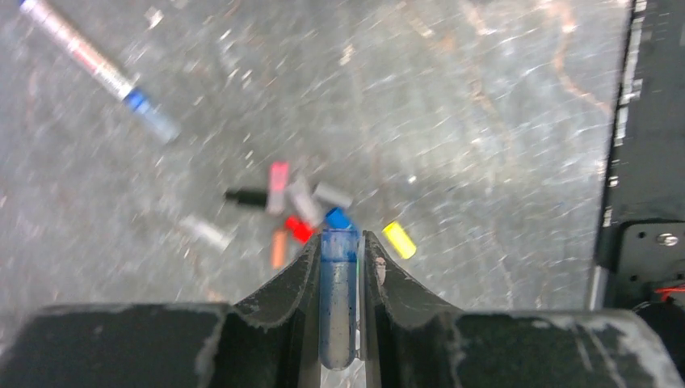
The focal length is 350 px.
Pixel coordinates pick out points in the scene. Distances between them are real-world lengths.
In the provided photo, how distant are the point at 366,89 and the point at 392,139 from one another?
44mm

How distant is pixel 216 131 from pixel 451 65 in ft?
0.615

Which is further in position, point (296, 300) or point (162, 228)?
point (162, 228)

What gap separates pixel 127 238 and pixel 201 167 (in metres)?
0.092

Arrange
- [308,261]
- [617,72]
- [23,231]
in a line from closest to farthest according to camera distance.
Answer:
[308,261] < [617,72] < [23,231]

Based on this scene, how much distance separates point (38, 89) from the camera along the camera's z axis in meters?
0.263

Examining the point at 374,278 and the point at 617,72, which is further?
the point at 617,72

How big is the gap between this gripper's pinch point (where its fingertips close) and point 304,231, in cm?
13.9

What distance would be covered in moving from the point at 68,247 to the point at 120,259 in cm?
4.4

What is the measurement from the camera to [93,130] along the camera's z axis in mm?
271

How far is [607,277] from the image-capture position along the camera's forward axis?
31.0cm

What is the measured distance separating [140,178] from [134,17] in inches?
4.72

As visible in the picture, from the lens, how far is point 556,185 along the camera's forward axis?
0.947 ft

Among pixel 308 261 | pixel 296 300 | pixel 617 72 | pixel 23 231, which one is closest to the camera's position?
pixel 296 300

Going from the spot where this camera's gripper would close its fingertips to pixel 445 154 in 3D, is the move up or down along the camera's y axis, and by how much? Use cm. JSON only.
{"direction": "up", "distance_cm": 5.1}

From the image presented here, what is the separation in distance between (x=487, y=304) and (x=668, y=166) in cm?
18.6

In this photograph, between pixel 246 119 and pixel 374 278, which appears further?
pixel 246 119

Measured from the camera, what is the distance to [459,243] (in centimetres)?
29.9

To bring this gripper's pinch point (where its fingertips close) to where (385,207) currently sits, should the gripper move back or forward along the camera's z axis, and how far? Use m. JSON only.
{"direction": "forward", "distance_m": 0.141}

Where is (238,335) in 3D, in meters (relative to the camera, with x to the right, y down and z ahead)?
(-0.012, 0.015, 0.037)

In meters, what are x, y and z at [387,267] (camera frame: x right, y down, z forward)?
(0.011, 0.021, 0.101)

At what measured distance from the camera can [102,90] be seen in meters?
0.264

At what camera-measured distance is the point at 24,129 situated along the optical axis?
270 millimetres

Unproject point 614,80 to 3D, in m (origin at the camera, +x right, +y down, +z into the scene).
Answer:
(0.207, -0.089, 0.269)

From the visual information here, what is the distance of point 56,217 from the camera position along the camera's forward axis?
0.287 metres

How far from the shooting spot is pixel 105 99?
0.265 m

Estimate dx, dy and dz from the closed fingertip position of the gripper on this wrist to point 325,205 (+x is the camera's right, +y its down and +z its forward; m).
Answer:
(-0.017, -0.010, 0.140)
